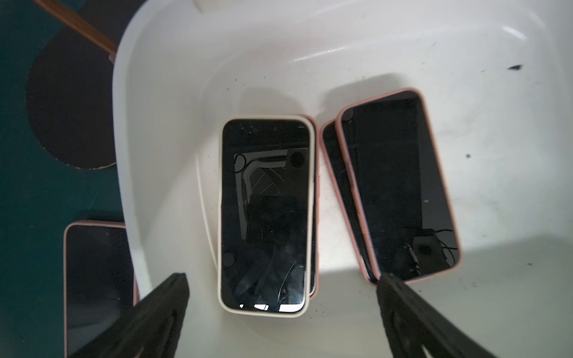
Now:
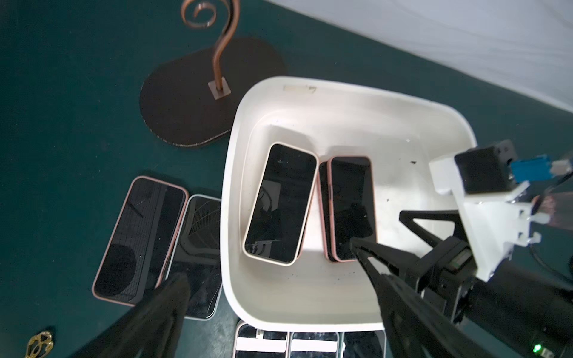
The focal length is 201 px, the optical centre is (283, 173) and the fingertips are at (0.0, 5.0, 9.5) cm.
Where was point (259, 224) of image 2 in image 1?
[237, 260]
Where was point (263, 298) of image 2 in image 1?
out of view
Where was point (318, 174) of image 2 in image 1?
[319, 149]
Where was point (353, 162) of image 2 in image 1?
[383, 100]
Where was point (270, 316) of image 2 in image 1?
out of view
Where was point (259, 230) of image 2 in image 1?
[239, 269]
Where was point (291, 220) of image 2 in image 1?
[285, 244]
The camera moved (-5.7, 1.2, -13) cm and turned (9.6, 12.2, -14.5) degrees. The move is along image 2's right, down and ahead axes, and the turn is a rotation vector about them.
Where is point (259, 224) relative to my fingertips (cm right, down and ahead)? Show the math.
In image 1: (237, 260)
Lens distortion: small
Corrected for the turn = (237, 260) rotated by (-9.6, -12.2, 14.5) degrees = (152, 290)
Shift in x = 152 − 259 = -107 px
Pixels from centre = 152 − 283 = -131 px
Depth = (focal length × move right − pixels from centre × move ahead) ÷ shift = (201 × (-5.7) − (-131) × (-13)) ÷ (-107) = (-1145.7 − 1703) ÷ (-107) = -2848.7 ÷ (-107) = 26.6 cm
Right of the camera ≈ -3.1 cm
Down from the camera ≈ 6.4 cm
From the fingertips = (right, down, depth) − fingertips = (-3.1, 6.4, 26.6) − (0.0, 5.0, 9.5) = (-3.1, 1.4, 17.1) cm
Would closing now pinch that exact spot? no
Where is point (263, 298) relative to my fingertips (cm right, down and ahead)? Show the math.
In image 1: out of view, so can't triangulate
Depth by eye ≈ 25.8 cm
Right of the camera ≈ -2.5 cm
Down from the camera ≈ 15.1 cm
From the fingertips = (right, down, depth) − fingertips = (-2.5, 15.1, 25.8) − (0.0, 5.0, 9.5) = (-2.5, 10.1, 16.3) cm
Would closing now pinch that exact spot? no
